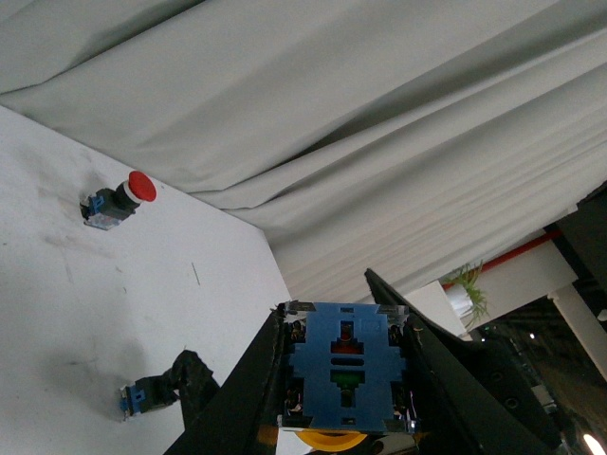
<question>Compute the depth of the spot at column 319, row 37 in camera coordinates. Roughly is fine.</question>
<answer>Approximately 44 centimetres.</answer>
<question>From this vantage point, how far off is the spot at column 530, row 417? Roughly is fine.</question>
<answer>That's 16 centimetres.</answer>
<question>Work out whether the spot at column 122, row 327 or the spot at column 373, row 59 is the more distant one.</question>
<answer>The spot at column 373, row 59 is the farther one.</answer>
<question>Which one's nearer, the spot at column 35, row 179 or the spot at column 548, row 118?</question>
<answer>The spot at column 35, row 179, it seems.</answer>
<question>From where this photo was taken, how far away is the spot at column 50, row 438? Roughly is fine.</question>
<answer>27 centimetres.</answer>
<question>Please compute the straight-line distance between the spot at column 122, row 327 and the spot at column 35, row 179. Roughly is fine.</question>
<answer>Estimated: 17 centimetres.</answer>
